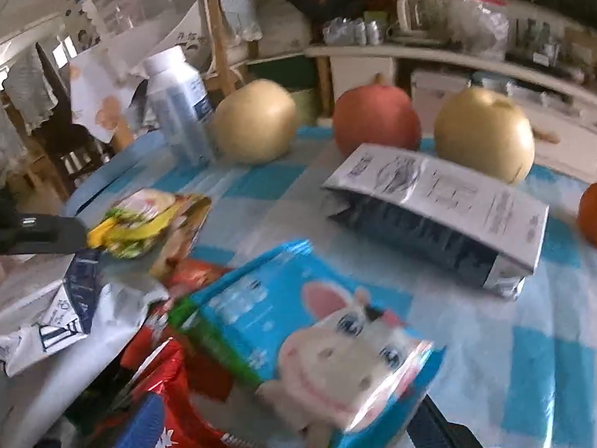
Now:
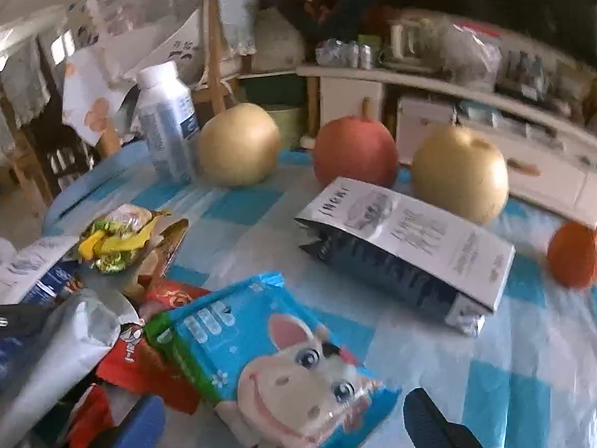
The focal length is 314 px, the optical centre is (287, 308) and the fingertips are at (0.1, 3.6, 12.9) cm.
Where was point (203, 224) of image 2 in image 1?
[226, 202]
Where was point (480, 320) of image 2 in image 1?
[519, 282]
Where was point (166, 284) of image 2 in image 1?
[193, 264]
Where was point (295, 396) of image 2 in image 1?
[342, 368]
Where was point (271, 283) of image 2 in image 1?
[300, 251]
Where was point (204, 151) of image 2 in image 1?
[221, 130]
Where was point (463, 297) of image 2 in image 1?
[502, 257]
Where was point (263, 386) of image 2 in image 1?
[305, 361]
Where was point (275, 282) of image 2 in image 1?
[305, 249]
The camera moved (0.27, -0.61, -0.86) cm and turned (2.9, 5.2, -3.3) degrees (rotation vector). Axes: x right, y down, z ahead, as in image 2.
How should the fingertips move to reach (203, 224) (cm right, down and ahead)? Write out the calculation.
In image 1: (226, 202)
Lens distortion: small
Without the rotation = (226, 202) rotated by (-2.9, -5.2, 3.3) degrees = (203, 213)
Disparity in y = 213 - 224 = -11 px
Pixels from centre = 213 - 308 = -95 px
Depth = (focal length · move down - pixels from centre · move ahead) / disparity = (314 · (-0.61) - (-95) · (-0.86)) / (-11) = (-191.54 - 81.7) / (-11) = -273.24 / (-11) = 24.8 cm
Right of the camera ≈ -7.0 cm
Down from the camera ≈ -7.1 cm
Offset = (right, down, depth) - fingertips = (-7.0, -7.1, 24.8) - (0.1, 3.6, 12.9) = (-7.1, -10.7, 11.9) cm
If I closed now, would that point be between the fingertips? no
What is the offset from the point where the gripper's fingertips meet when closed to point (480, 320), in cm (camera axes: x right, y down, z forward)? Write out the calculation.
In image 1: (519, 282)
Lens distortion: too large to triangulate
Depth by eye ≈ 15.0 cm
Right of the camera ≈ 10.7 cm
Down from the camera ≈ 0.6 cm
Offset = (right, down, depth) - fingertips = (10.7, 0.6, 15.0) - (0.1, 3.6, 12.9) = (10.6, -3.0, 2.1) cm
If I closed now, would that point be between the fingertips? no
